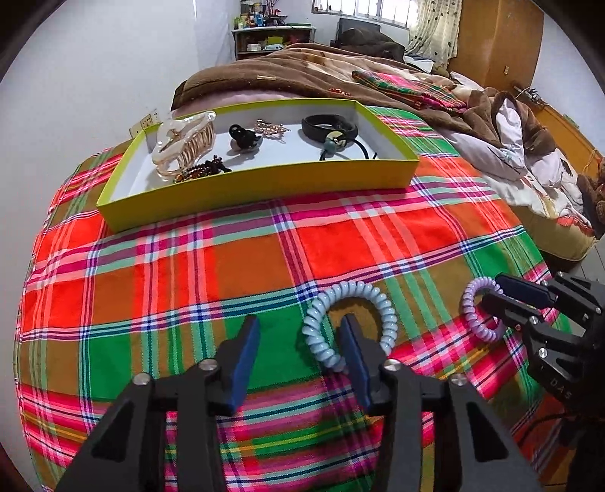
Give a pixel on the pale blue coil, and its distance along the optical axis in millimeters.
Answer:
(351, 314), 113 millimeters

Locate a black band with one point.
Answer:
(329, 127)

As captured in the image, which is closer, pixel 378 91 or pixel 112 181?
pixel 112 181

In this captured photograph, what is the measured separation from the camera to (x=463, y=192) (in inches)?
8.02

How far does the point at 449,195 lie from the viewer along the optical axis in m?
0.195

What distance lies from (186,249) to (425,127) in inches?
15.27

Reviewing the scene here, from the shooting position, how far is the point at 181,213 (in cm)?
16.3

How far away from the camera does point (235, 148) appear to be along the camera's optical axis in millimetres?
211

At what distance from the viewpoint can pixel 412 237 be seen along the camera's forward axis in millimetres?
162

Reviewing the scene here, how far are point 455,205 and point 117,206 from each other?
0.983 feet

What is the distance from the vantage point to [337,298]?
12.8 centimetres

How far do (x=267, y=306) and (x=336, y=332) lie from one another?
41mm

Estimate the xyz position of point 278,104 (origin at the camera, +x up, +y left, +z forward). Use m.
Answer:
(0.190, 0.024, 0.237)

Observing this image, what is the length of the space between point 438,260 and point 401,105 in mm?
484

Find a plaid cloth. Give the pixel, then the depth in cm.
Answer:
(211, 273), 14.0 cm

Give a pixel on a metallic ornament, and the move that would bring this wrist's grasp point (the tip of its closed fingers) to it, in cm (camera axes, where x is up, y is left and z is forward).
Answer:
(270,128), offset (19.0, 3.3, 11.0)

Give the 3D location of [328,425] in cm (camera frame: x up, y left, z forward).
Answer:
(-8.3, -1.5, 9.5)

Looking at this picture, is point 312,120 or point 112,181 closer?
point 112,181

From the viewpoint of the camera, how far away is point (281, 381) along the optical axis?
0.354 feet

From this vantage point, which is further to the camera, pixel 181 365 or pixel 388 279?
pixel 388 279

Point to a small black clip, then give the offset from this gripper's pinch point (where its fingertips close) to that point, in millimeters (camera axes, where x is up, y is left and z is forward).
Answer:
(244, 137), offset (149, 51, 60)

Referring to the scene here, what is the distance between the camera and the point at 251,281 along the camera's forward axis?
0.139 m
